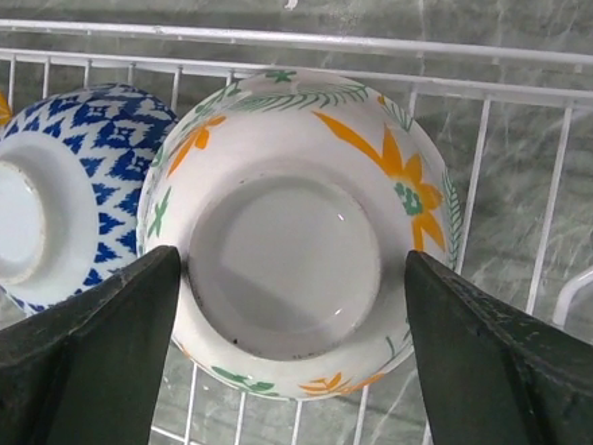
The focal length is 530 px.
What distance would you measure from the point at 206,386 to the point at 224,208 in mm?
184

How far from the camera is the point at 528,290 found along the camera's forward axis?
226mm

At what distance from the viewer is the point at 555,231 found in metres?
0.22

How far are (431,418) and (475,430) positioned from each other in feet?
0.10

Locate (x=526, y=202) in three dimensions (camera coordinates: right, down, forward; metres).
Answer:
(0.097, -0.008, 0.222)

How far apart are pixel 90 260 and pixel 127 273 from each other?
0.279 ft

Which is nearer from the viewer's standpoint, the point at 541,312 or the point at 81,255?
the point at 81,255

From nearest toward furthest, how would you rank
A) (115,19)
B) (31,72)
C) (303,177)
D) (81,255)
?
(303,177) → (81,255) → (115,19) → (31,72)

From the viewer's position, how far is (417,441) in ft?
0.83

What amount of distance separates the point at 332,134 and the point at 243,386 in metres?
0.08

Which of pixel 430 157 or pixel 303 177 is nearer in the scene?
pixel 303 177

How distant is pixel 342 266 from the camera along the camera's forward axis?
0.467 feet

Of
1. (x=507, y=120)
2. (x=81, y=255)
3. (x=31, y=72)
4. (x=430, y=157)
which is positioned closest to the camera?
(x=430, y=157)

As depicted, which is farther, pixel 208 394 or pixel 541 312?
pixel 208 394

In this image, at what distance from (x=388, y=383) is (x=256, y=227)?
145mm

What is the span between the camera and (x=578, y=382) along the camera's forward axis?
0.213 ft

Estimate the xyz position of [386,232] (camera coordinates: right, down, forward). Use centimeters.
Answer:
(2.5, 0.3, 14.7)

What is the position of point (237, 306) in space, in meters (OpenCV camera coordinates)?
(-0.016, 0.023, 0.146)

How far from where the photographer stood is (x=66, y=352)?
0.262ft

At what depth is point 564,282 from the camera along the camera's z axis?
8.67 inches

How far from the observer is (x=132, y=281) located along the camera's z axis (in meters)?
0.11

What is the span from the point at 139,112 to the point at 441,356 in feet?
0.51

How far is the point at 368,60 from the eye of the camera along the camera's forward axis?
0.24 meters
